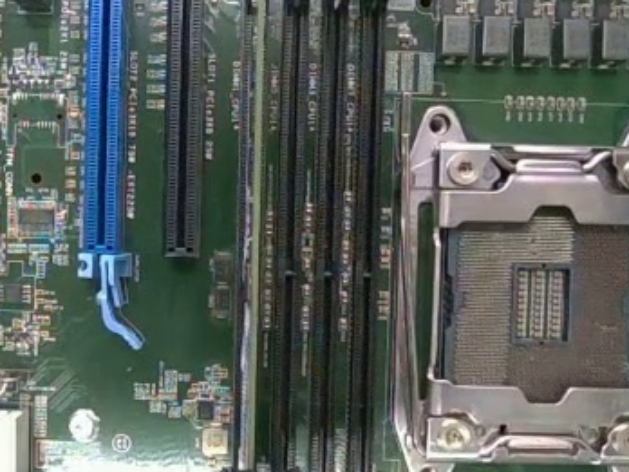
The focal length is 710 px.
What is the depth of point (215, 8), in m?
0.189
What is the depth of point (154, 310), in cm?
19.1
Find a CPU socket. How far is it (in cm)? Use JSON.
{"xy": [548, 351], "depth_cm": 18.8}
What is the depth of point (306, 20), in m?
0.185
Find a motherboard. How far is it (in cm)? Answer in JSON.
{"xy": [150, 163], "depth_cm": 19.0}
